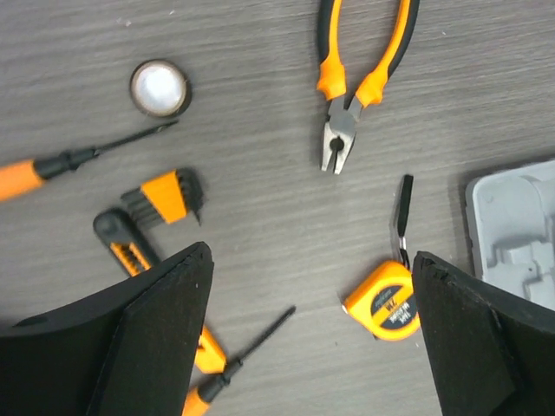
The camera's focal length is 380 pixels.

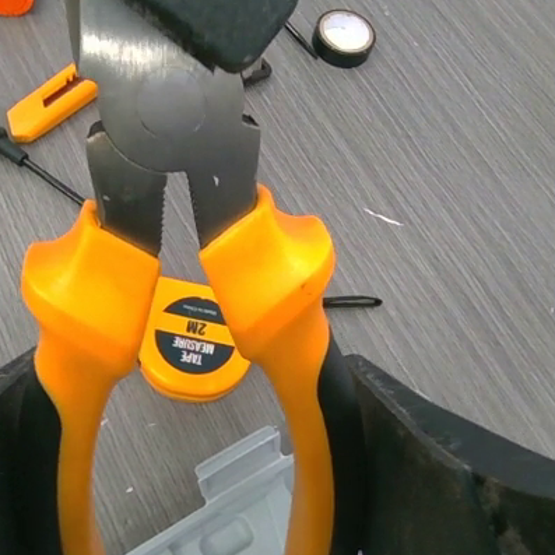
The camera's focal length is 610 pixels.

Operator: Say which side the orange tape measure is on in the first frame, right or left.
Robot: Right.
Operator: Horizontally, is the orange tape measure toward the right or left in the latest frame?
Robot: Left.
